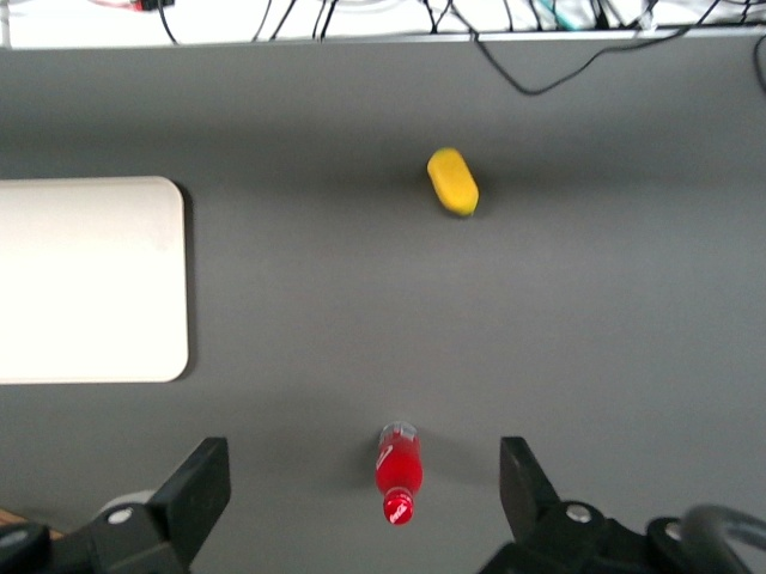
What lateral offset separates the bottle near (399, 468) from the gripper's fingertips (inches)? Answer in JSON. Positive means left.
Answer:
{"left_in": -0.7}
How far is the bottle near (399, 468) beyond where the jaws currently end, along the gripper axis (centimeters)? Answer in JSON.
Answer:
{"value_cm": 30.4}
